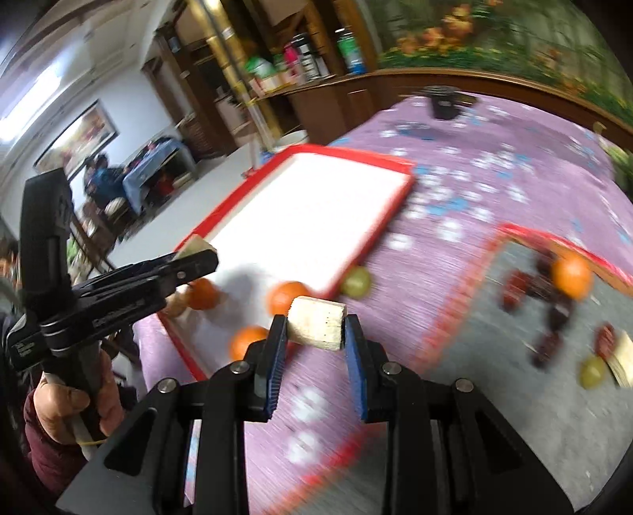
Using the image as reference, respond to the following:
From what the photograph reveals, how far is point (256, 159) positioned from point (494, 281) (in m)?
2.52

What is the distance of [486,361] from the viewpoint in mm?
117

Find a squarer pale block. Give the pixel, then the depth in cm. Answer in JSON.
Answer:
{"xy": [317, 323], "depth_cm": 11.5}

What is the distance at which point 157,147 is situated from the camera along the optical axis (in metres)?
2.88

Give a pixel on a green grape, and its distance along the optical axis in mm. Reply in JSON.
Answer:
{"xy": [356, 281], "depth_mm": 181}

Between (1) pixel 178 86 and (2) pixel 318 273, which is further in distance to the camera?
(1) pixel 178 86

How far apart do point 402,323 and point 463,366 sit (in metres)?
0.06

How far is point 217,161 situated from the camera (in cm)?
330.8

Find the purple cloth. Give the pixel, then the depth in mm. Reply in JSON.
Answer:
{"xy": [495, 186], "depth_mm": 212}

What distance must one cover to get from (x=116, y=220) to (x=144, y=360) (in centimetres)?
369.1

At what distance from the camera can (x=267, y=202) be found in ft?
1.04

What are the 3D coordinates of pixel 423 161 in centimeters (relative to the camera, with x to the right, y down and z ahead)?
(14.8, -13.3, 28.5)

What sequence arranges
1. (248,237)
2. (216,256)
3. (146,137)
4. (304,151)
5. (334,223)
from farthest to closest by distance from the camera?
(146,137) > (304,151) > (248,237) > (334,223) > (216,256)

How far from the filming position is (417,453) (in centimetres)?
4.1

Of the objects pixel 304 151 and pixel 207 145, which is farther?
pixel 207 145

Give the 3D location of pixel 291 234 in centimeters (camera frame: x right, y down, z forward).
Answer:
(-2.3, -2.8, 25.9)

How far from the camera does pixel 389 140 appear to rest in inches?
13.85

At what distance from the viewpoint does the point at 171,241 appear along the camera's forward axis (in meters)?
2.12

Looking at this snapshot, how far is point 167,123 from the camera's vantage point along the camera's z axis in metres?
3.56

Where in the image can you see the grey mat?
(514,396)

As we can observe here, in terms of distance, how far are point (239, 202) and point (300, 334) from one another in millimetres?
258
